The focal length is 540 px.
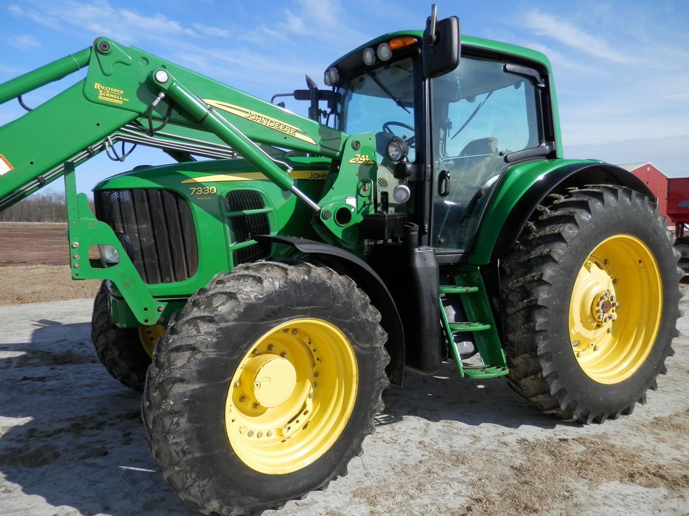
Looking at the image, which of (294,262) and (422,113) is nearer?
(294,262)

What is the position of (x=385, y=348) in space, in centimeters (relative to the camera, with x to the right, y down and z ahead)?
(24, 54, 320)

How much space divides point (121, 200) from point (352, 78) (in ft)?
6.18

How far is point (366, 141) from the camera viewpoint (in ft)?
11.3

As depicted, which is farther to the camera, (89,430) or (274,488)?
(89,430)

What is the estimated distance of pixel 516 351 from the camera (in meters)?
3.39

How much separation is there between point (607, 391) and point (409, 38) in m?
2.64

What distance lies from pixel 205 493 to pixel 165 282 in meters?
1.28

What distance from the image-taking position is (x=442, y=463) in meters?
3.01

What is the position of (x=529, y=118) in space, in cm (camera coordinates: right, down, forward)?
(140, -106, 407)

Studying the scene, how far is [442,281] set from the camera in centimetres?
375

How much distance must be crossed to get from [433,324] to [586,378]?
1138 mm

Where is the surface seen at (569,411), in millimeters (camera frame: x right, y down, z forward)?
(1444, 986, 3457)

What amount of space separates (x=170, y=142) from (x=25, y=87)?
0.93 metres

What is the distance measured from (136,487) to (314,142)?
2.17m

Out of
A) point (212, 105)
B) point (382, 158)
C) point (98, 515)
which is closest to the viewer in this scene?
point (98, 515)

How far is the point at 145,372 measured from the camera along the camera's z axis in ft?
13.3

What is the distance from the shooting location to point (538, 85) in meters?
4.08

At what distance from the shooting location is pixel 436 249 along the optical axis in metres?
3.61

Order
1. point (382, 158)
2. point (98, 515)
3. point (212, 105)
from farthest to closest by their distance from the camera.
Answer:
point (382, 158)
point (212, 105)
point (98, 515)

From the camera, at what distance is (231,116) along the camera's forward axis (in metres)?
3.09

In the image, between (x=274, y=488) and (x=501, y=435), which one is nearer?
(x=274, y=488)

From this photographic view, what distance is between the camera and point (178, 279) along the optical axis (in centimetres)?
313
